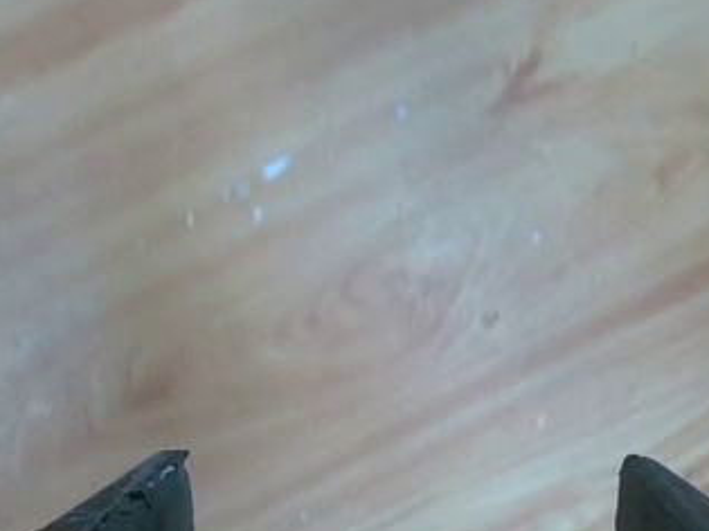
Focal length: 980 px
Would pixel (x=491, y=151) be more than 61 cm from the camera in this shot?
Nope.
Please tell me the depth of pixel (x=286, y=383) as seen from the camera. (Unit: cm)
27.6 cm.
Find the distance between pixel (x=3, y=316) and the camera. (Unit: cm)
25.9 cm.
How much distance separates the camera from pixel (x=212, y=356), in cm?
27.1 cm.
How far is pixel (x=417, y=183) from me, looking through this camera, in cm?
27.9 cm.
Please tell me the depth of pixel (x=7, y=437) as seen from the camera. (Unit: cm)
26.2 cm.
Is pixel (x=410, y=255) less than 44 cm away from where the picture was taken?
Yep.
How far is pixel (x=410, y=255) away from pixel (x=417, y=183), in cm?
2.0 cm.
